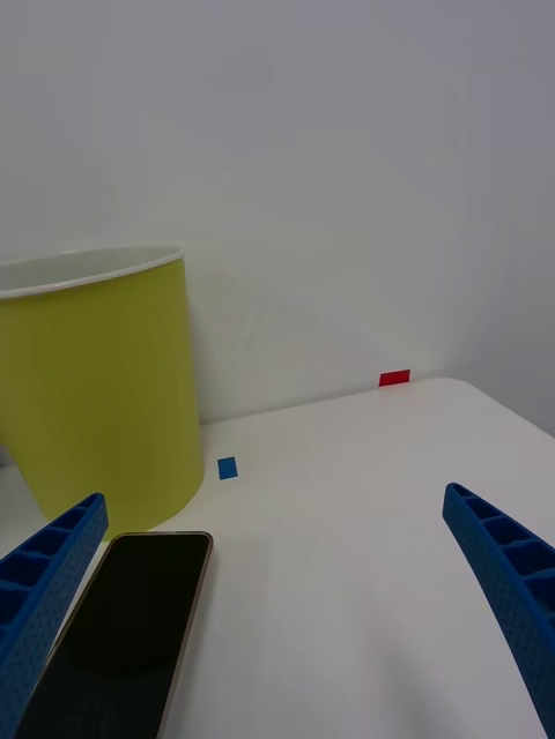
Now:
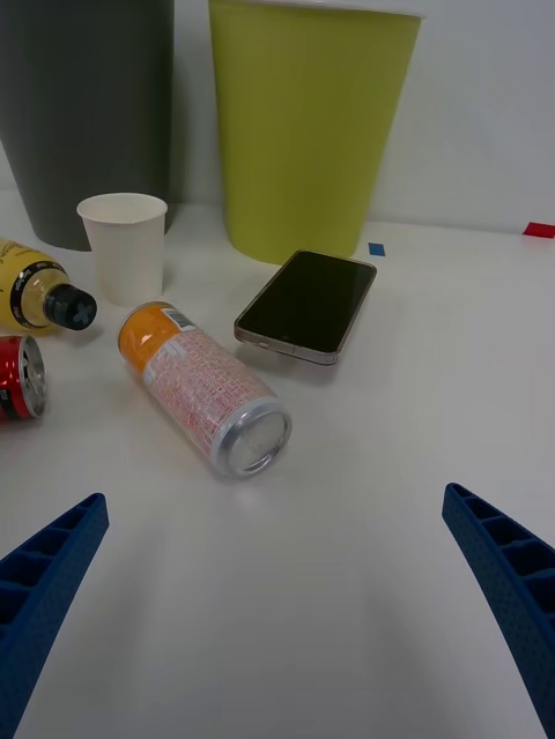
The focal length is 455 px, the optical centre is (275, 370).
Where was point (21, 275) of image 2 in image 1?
out of view
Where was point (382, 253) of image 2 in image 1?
[234, 472]
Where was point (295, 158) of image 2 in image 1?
[80, 431]
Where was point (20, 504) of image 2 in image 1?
out of view
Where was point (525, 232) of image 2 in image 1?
[379, 385]
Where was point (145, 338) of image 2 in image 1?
out of view
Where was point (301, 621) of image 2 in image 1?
out of view
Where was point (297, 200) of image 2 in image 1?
[102, 468]
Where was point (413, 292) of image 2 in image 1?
[273, 527]
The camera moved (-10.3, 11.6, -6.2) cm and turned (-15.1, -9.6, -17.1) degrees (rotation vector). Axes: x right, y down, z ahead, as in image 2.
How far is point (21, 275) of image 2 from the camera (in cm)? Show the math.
In image 1: out of view, so can't triangulate
Depth: about 33.5 cm
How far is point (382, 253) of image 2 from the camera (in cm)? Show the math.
In image 1: (234, 472)
Lens distortion: small
Corrected for the turn = (234, 472) rotated by (15.1, 9.6, 17.1) degrees = (300, 347)
Disparity in y = 347 - 253 = 94 px
Pixels from centre = 347 - 370 = -23 px
Depth = (focal length * move down - pixels from centre * move ahead) / disparity = (455 * 11.6 - (-23) * (-6.2)) / 94 = (5278 - 142.6) / 94 = 5135.4 / 94 = 54.6 cm
